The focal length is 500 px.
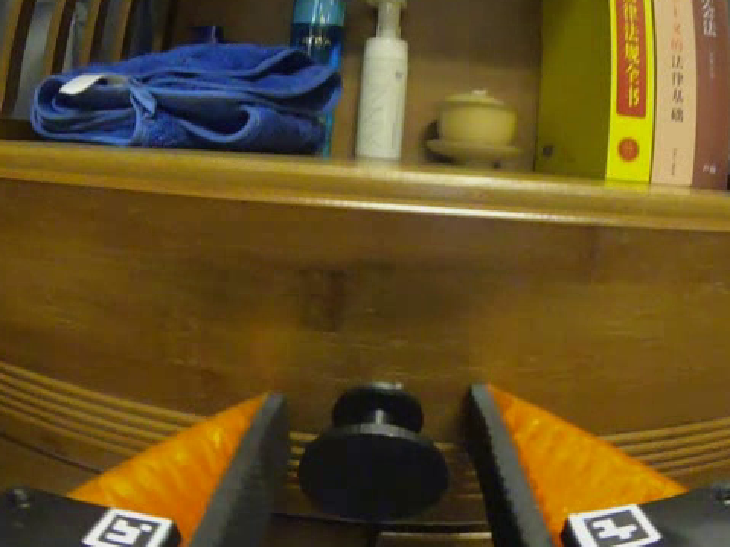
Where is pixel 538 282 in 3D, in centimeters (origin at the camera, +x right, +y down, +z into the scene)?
(5.4, 0.4, 14.9)

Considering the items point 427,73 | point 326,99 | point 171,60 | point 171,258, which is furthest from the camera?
point 427,73

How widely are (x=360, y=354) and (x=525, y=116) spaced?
0.409 m

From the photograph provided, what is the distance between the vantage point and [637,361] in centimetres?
15.4

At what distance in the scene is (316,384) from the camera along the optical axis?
159mm

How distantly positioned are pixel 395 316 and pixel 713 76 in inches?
14.15

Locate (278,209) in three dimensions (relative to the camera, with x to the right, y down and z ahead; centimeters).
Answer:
(-2.6, -2.1, 14.6)

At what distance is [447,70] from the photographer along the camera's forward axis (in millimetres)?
462

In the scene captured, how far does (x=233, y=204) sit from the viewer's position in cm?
14.6

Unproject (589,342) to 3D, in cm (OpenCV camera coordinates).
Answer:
(7.3, 2.8, 15.3)

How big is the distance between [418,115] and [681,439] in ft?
1.357

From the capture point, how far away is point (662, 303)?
148mm

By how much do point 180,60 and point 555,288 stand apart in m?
0.262

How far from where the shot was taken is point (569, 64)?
0.380 meters

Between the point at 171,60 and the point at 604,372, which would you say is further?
the point at 171,60

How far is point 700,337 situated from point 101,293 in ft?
0.695

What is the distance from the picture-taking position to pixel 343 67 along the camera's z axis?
459mm

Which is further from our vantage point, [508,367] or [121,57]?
[121,57]

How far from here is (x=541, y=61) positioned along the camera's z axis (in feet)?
1.480

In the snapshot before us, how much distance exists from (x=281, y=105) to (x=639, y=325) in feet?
0.769

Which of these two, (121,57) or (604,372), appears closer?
(604,372)

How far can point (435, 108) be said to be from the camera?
0.470m

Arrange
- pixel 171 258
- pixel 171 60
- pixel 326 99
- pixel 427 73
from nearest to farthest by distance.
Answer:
pixel 171 258, pixel 171 60, pixel 326 99, pixel 427 73
